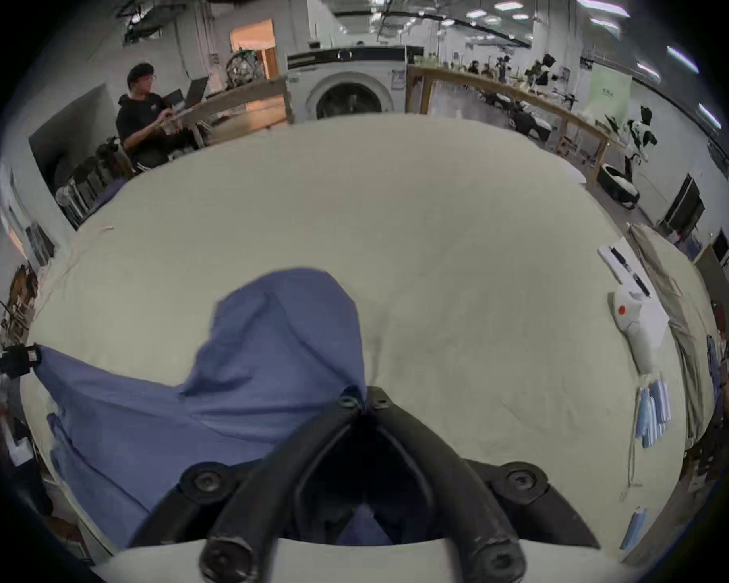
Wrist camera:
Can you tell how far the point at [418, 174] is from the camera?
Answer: about 13.9 in
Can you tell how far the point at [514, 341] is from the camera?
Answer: about 7.5 in
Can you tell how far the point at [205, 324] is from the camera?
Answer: about 8.4 in
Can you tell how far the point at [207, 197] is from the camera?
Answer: about 14.1 in
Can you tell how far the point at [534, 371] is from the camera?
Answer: about 6.8 in
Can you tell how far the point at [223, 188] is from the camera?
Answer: about 14.6 in
